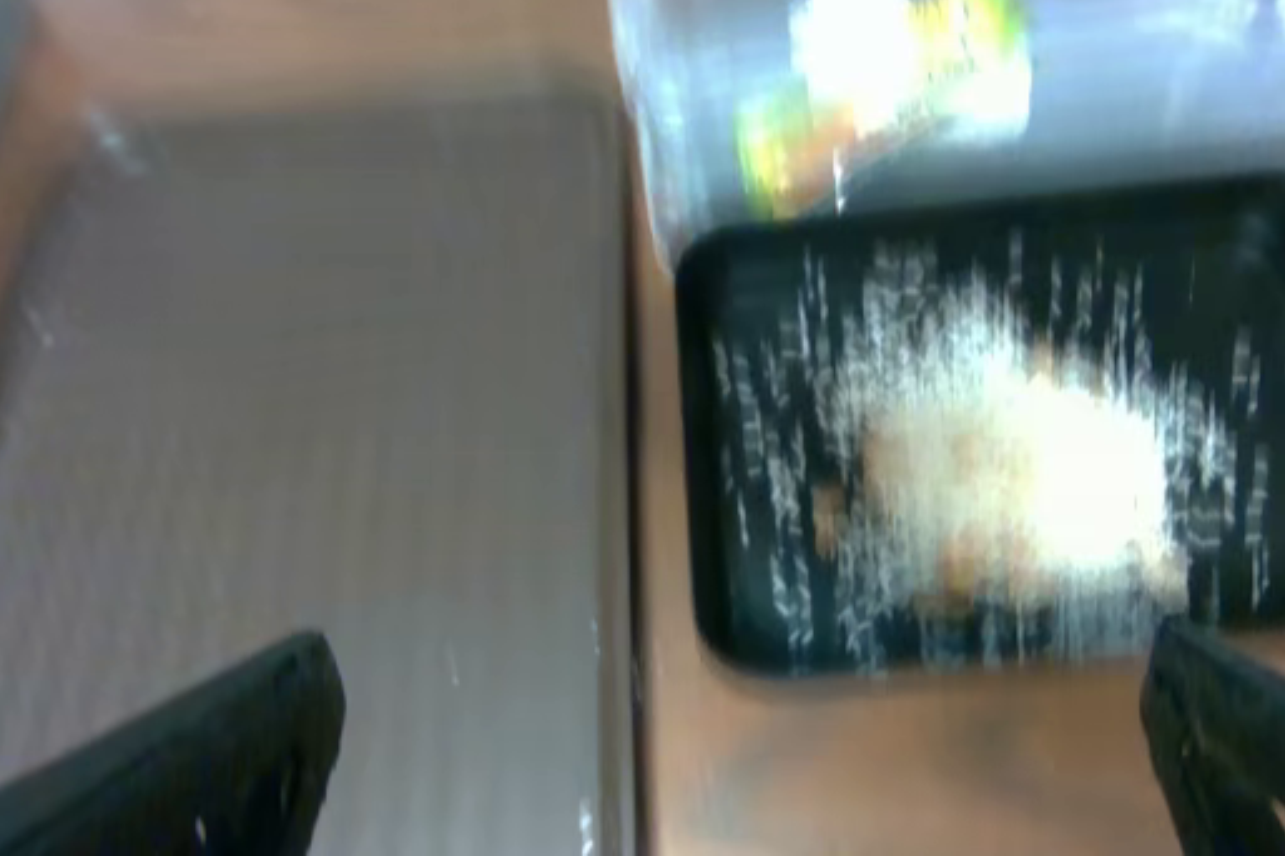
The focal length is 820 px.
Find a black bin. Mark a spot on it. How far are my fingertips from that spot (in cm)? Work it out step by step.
Where the fingertips would meet: at (723, 699), depth: about 9.5 cm
Black bin: at (761, 455), depth: about 33.4 cm
Forward = object depth - fingertip depth = 33.4 - 9.5 = 23.9 cm
Right of the fingertips: about 1.5 cm
Down from the fingertips: about -1.2 cm
Total distance = sqrt(forward^2 + right^2 + down^2) = sqrt(23.9^2 + 1.5^2 + (-1.2)^2) = 24.0 cm
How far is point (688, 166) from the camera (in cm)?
39.0
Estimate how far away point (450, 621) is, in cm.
31.5
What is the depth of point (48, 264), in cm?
40.1
